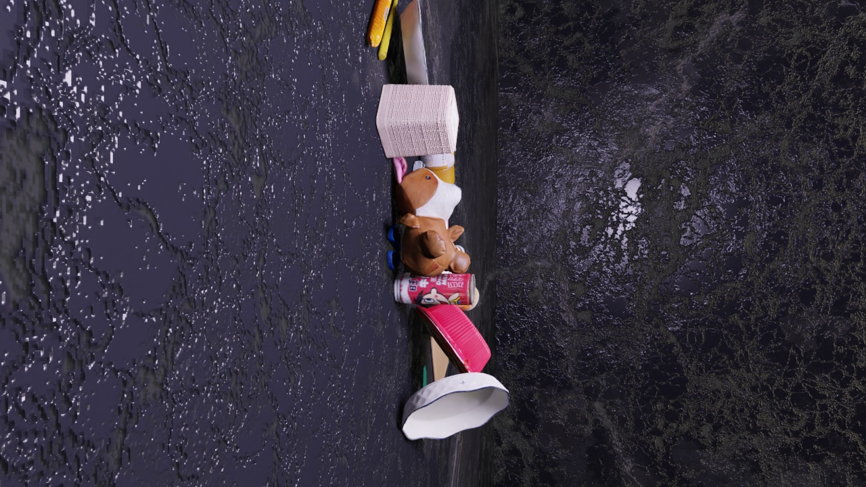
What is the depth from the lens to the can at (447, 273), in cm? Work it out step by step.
Edges: (450, 272), (431, 336)
True size across the line of sight ≈ 13.9 cm
Apparent size = √((450 − 431)² + (336 − 272)²) = 67 px
Focal length ≈ 620 px
Depth = focal length × true size / apparent size = 620 × 13.9 / 67 = 128.6 cm
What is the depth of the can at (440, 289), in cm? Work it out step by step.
Edges: (393, 286), (475, 290)
True size across the line of sight ≈ 14.0 cm
Apparent size = √((475 − 393)² + (290 − 286)²) = 82 px
Depth = focal length × true size / apparent size = 620 × 14.0 / 82 = 105.9 cm
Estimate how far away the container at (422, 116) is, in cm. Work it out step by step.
Edges: (375, 120), (459, 120)
True size across the line of sight ≈ 13.0 cm
Apparent size = 459 − 375 = 84 px
Depth = focal length × true size / apparent size = 620 × 13.0 / 84 = 96.0 cm
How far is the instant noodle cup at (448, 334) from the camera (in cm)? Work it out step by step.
Edges: (436, 305), (482, 371)
True size across the line of sight ≈ 15.5 cm
Apparent size = √((482 − 436)² + (371 − 305)²) = 80 px
Depth = focal length × true size / apparent size = 620 × 15.5 / 80 = 120.1 cm
